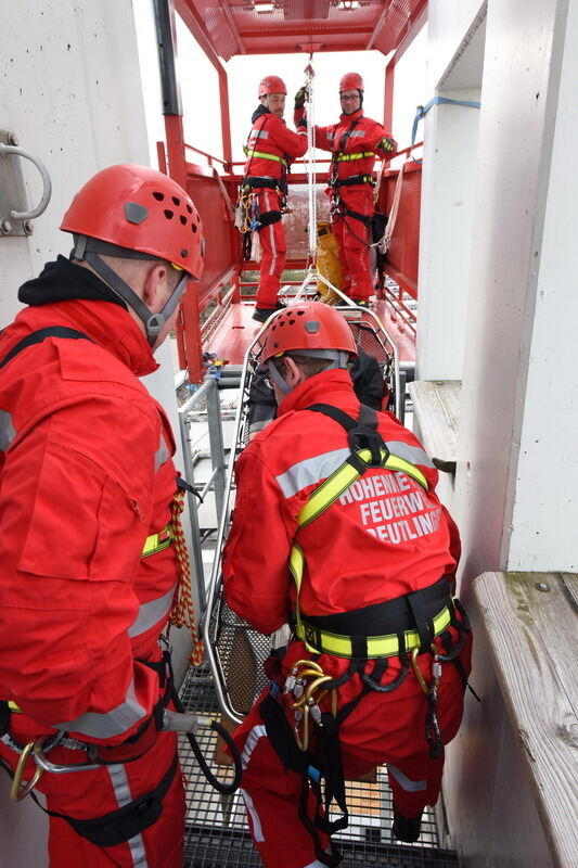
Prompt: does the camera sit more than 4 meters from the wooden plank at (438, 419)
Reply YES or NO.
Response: NO

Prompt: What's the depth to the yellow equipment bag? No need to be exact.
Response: 4.9 meters

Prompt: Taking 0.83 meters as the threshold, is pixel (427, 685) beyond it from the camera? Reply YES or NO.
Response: YES

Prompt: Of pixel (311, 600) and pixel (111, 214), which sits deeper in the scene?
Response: Pixel (311, 600)

